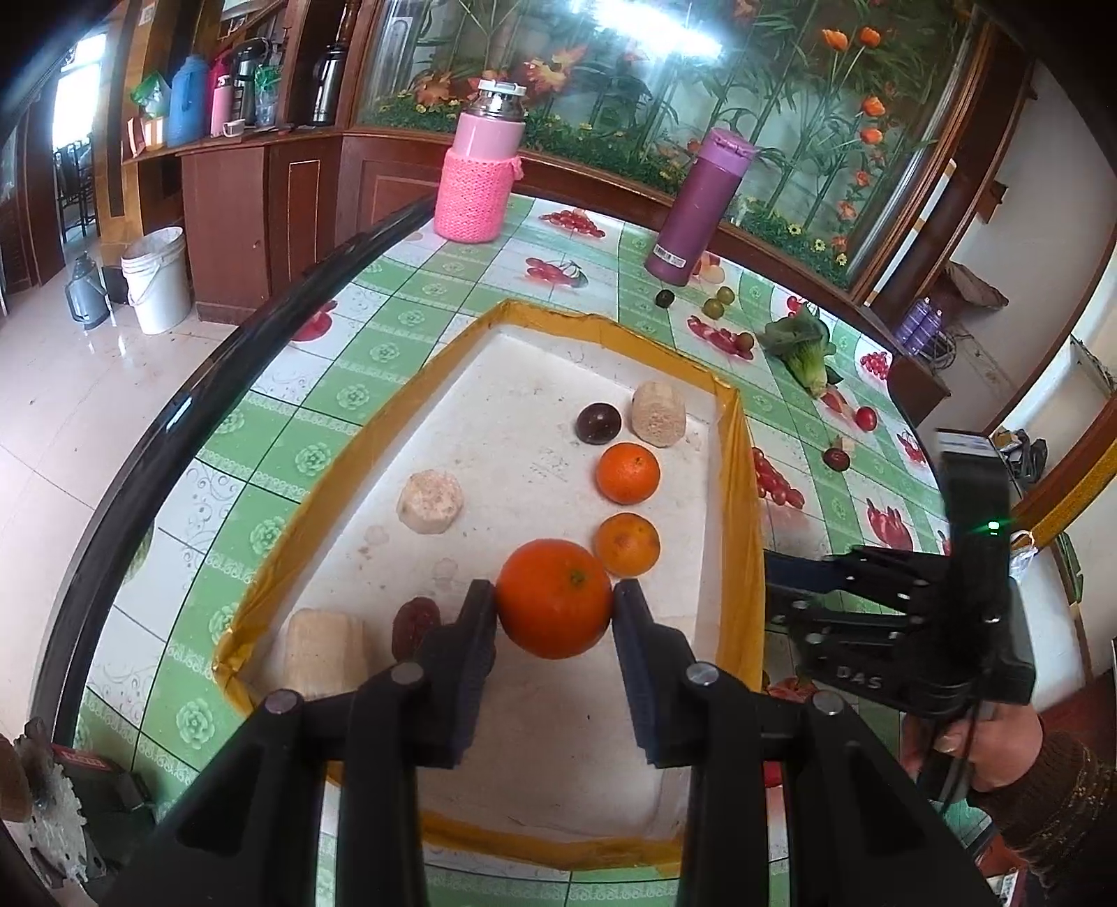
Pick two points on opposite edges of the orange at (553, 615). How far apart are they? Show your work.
Actual size ~ 3.4 cm
Endpoints: (553, 539), (553, 658)
Size in pixels = 658 - 539 = 119 px
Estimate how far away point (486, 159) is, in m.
0.334
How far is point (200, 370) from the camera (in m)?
0.215
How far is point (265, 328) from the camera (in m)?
0.239
